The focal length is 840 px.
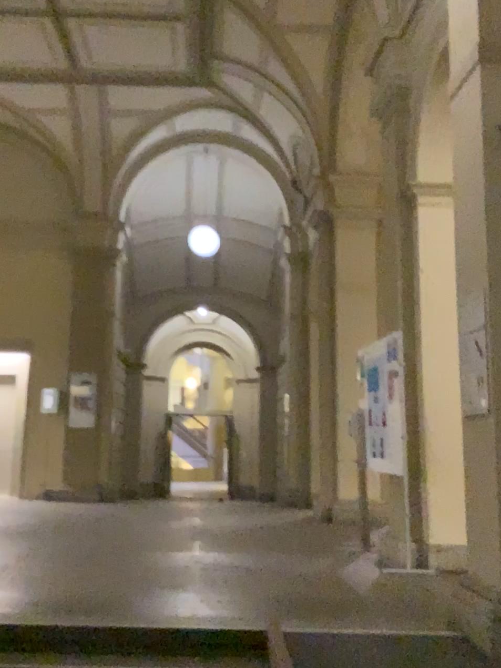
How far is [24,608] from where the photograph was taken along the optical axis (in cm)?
475

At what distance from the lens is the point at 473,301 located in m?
4.87

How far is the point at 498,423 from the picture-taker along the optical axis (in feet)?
14.9

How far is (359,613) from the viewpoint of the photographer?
15.2 ft

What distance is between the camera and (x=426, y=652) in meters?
4.11

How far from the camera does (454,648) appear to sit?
417cm

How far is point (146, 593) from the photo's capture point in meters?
5.03

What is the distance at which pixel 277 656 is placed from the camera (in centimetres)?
398

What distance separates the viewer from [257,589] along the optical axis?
505cm
